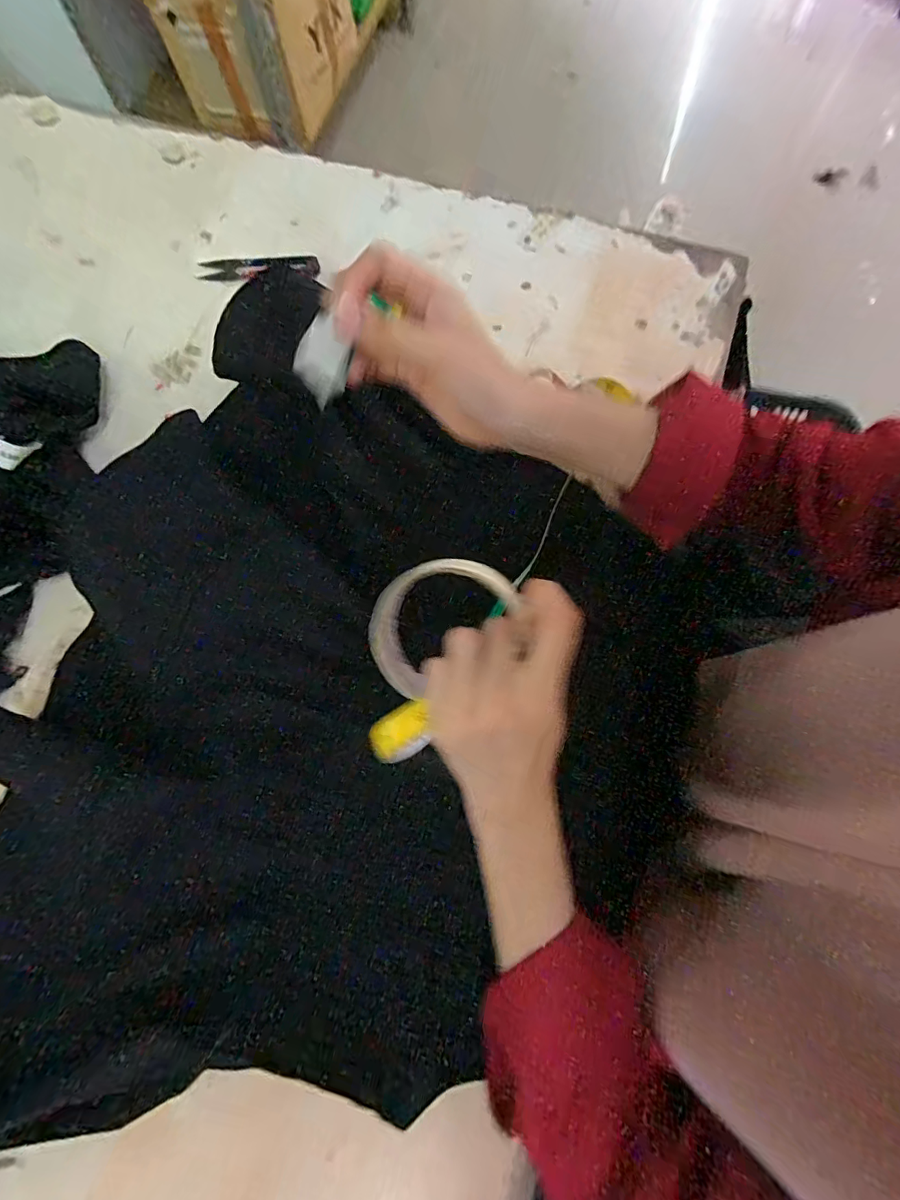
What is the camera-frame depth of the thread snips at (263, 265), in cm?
48.2
